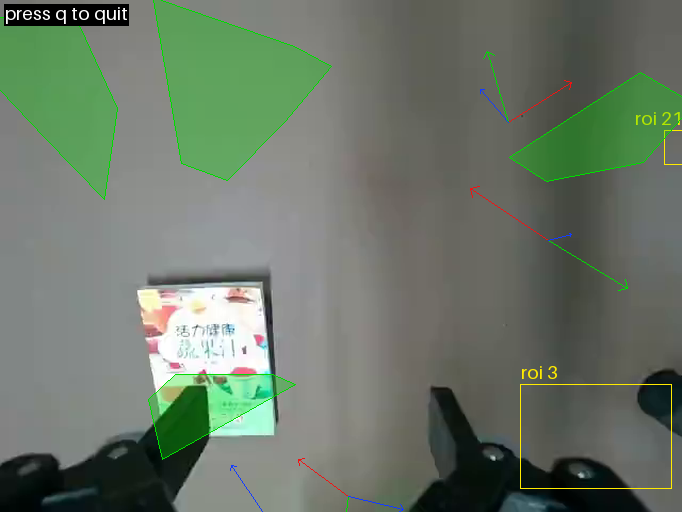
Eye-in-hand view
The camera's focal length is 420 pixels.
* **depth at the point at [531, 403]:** 66 cm
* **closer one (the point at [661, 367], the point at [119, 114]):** the point at [119, 114]
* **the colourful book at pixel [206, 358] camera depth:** 59 cm
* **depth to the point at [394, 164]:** 57 cm
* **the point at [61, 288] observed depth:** 58 cm
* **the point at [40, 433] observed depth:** 62 cm
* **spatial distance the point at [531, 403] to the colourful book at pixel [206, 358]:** 51 cm
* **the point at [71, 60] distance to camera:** 52 cm
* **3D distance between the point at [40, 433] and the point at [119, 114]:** 49 cm
